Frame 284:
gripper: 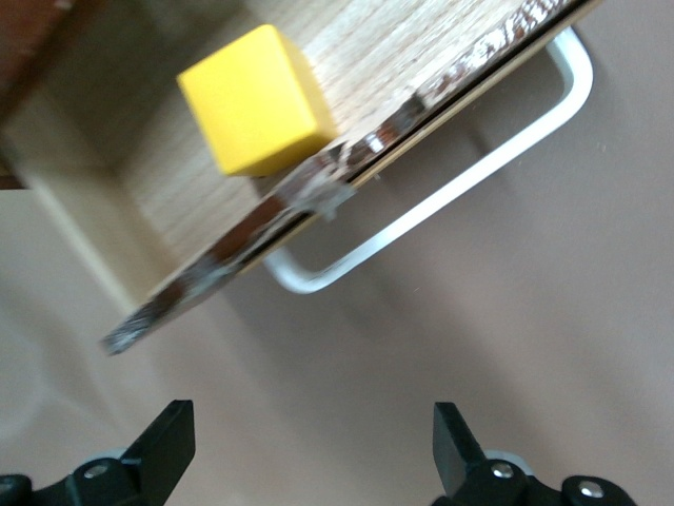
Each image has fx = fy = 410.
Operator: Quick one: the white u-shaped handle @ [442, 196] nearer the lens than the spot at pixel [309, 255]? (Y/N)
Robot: Y
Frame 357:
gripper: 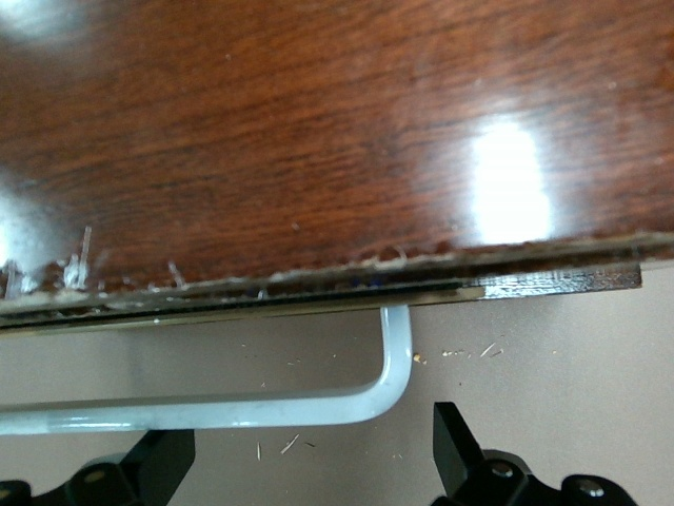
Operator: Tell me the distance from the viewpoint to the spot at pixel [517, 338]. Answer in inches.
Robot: 9.8 inches, roughly.
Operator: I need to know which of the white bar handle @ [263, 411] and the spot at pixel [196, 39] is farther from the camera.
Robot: The white bar handle @ [263, 411] is the more distant one.
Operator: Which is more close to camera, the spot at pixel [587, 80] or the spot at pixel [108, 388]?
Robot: The spot at pixel [587, 80] is nearer.
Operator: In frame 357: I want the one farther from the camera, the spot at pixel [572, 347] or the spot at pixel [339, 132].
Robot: The spot at pixel [572, 347], I'd say.
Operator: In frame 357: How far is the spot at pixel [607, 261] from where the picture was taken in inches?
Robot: It's 2.4 inches away.
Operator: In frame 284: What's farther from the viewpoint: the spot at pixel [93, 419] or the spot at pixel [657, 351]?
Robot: The farther one is the spot at pixel [93, 419].
